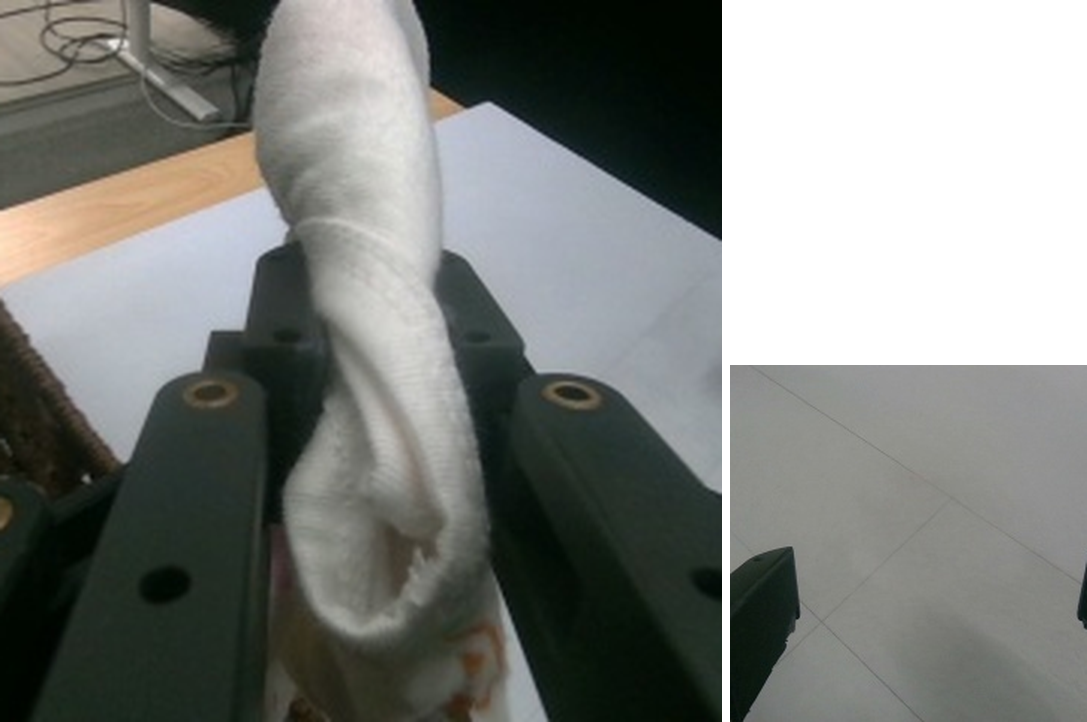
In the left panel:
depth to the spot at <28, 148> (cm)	164.6
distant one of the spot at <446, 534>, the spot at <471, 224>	spot at <471, 224>
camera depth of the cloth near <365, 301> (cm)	9.2
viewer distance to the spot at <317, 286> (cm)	9.8
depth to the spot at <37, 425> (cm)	26.6
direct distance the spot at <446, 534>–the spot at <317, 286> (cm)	4.0
